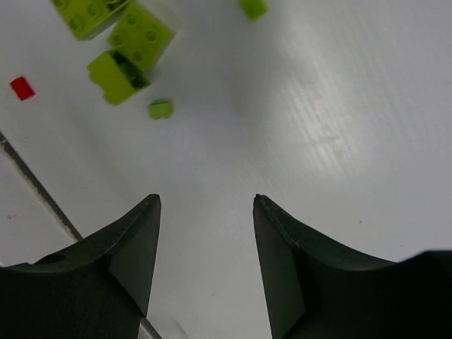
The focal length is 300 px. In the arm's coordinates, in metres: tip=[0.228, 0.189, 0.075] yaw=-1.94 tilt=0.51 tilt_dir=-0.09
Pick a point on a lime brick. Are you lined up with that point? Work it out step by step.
Lime brick: at (140, 35)
Spot straight below the gripper: (225, 143)
Error right in the picture ≈ -0.055 m
Error up in the picture ≈ 0.078 m
Picture right, in the arm's axes = (cos(yaw), sin(yaw)) = (cos(-1.94), sin(-1.94)) = (-0.361, -0.933)
Picture up, in the arm's axes = (-sin(yaw), cos(yaw)) = (0.933, -0.361)
Move = error right × picture right + error up × picture up = -0.055 × (-0.361, -0.933) + 0.078 × (0.933, -0.361) = (0.093, 0.023) m
Target = tip + move = (0.228, 0.189) + (0.093, 0.023) = (0.321, 0.212) m
Length of the move = √(0.093² + 0.023²) = 0.096 m
Lined up (within 0.02 m)? 0.096 ≥ 0.02, so no
